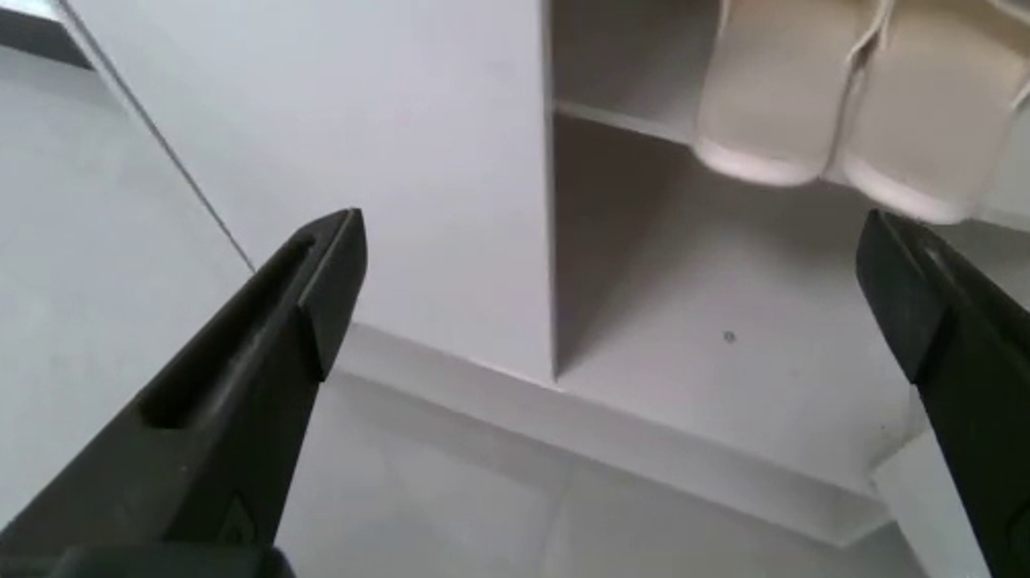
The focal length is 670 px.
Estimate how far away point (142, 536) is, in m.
0.066
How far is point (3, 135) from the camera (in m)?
0.857
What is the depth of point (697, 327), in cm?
54.6
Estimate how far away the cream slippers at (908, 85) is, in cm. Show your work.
Real size ≈ 16.3 cm
Edge pixels: (717, 42), (1016, 110)
Size in the image = √((1016 − 717)² + (110 − 42)²) = 307 px
Depth = focal length × real size / size in the image = 670 × 16.3 / 307 = 35.6 cm
